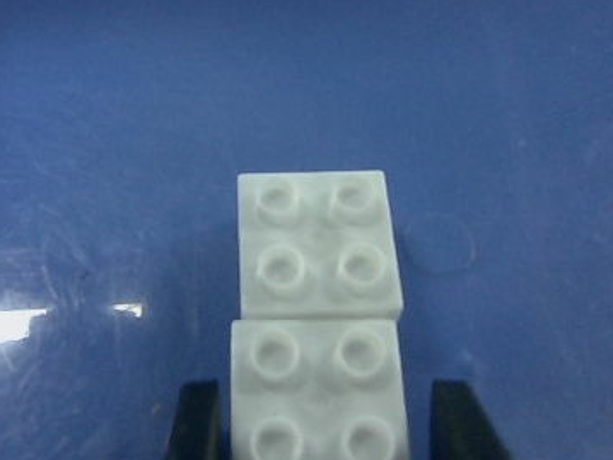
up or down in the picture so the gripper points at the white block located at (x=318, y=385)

Up.

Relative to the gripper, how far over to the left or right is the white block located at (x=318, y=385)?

0.2 cm to the left.

